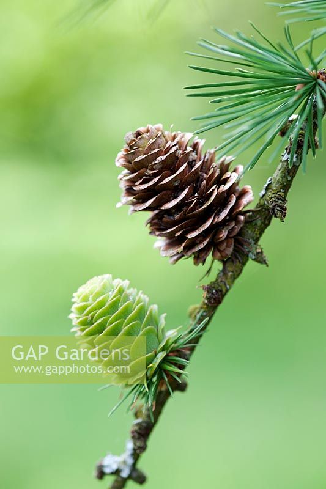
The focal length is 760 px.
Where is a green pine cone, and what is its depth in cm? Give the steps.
Pixel: (135, 323)
Edge pixels: (81, 285), (180, 381)
Apparent span = √((180 − 81)² + (381 − 285)²) = 138 px
Actual span ≈ 2.8 cm
Distance from the camera = focal length × actual span / apparent span = 760 × 2.8 / 138 = 15.4 cm
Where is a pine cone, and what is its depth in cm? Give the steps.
Pixel: (183, 193)
Edge pixels: (130, 133), (232, 250)
Apparent span = √((232 − 130)² + (250 − 133)²) = 155 px
Actual span ≈ 3.1 cm
Distance from the camera = focal length × actual span / apparent span = 760 × 3.1 / 155 = 15.2 cm
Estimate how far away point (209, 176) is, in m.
0.154
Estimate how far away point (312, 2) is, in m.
0.130
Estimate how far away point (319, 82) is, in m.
0.134
